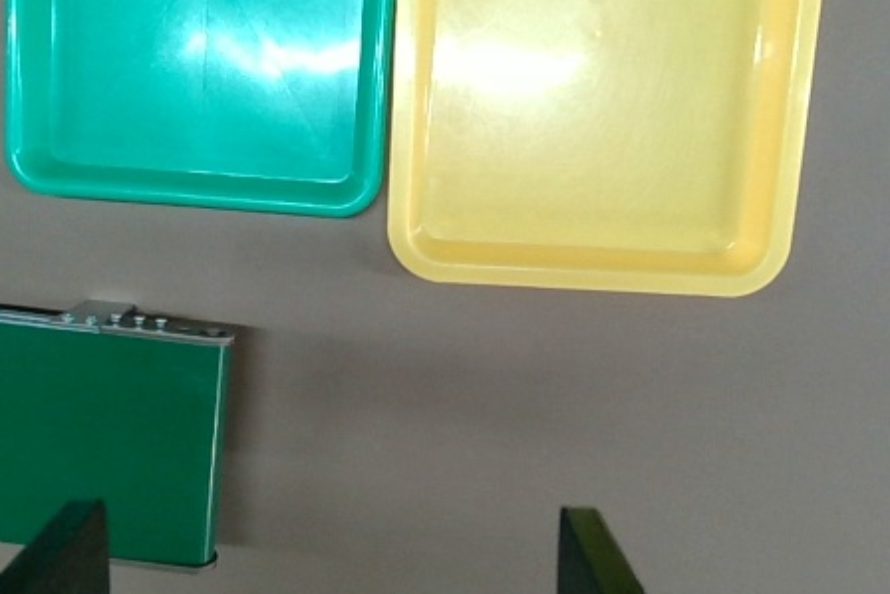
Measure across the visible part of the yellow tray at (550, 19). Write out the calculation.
Real size ≈ 26.4 cm
Edges: (399, 13), (815, 32)
Size in pixels = √((815 - 399)² + (32 - 13)²) = 416 px
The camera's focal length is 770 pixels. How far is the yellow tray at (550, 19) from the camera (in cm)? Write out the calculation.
Distance = focal length · real size / size in pixels = 770 · 26.4 / 416 = 48.9 cm
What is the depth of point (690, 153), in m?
0.521
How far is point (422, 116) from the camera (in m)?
0.510
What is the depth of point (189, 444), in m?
0.490
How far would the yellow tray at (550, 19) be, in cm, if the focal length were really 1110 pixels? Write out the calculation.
Distance = focal length · real size / size in pixels = 1110 · 26.4 / 416 = 70.4 cm
